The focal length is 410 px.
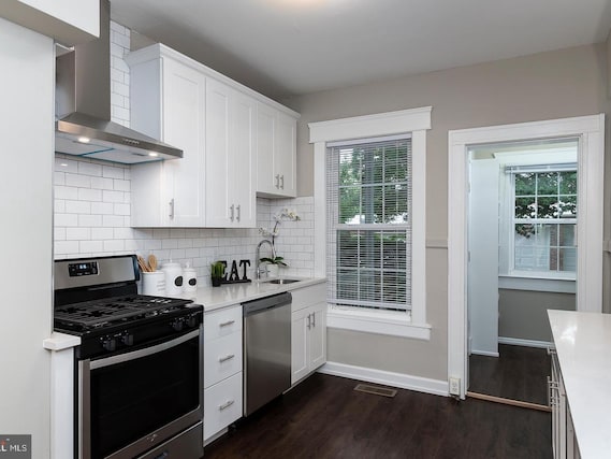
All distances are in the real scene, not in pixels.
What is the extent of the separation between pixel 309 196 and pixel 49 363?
2779 millimetres

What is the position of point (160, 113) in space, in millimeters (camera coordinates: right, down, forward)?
(-911, -728, 2567)

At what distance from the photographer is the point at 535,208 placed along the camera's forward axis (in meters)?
5.17

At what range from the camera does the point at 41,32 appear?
5.53 feet

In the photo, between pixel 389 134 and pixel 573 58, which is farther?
pixel 389 134

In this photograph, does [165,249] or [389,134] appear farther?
[389,134]

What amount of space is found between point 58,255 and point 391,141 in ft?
9.23

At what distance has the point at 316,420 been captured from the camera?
298 centimetres

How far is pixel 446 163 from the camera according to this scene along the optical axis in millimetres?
3507

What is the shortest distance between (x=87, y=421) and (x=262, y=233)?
8.39 ft

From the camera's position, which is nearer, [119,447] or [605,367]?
[605,367]

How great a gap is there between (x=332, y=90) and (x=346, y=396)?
9.15 ft

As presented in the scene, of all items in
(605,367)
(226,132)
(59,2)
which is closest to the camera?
(605,367)

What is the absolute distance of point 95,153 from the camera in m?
2.40

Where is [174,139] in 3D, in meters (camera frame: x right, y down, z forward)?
(-0.85, -0.59, 2.66)

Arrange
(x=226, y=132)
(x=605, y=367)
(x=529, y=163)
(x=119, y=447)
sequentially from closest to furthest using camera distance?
(x=605, y=367)
(x=119, y=447)
(x=226, y=132)
(x=529, y=163)

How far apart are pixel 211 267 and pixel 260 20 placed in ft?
6.23

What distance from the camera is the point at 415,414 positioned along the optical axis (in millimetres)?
3106

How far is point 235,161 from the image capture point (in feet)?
10.6

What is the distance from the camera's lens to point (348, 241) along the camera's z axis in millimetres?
4005

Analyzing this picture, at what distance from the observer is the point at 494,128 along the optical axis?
10.9ft

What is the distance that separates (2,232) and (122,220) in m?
1.16

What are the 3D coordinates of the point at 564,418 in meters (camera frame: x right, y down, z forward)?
(0.99, 0.73, 1.59)
